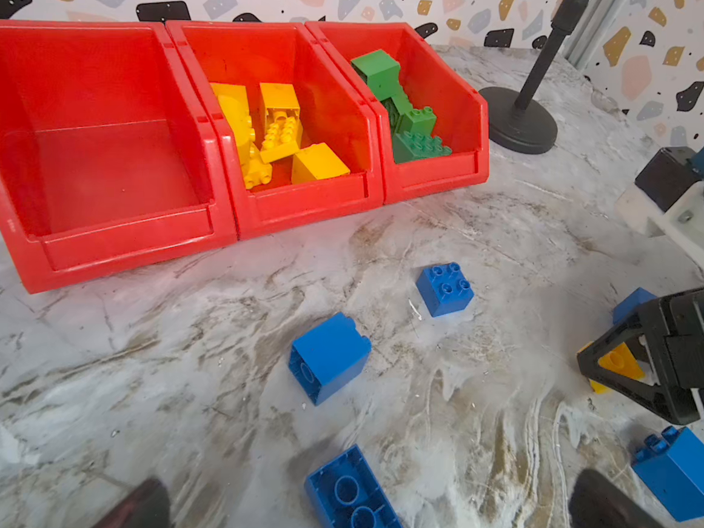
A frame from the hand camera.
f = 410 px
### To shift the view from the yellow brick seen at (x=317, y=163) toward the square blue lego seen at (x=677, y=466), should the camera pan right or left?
right

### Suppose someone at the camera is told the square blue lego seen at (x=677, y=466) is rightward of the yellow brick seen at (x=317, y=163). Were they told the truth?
yes

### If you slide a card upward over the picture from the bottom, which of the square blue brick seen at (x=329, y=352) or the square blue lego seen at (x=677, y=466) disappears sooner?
the square blue lego

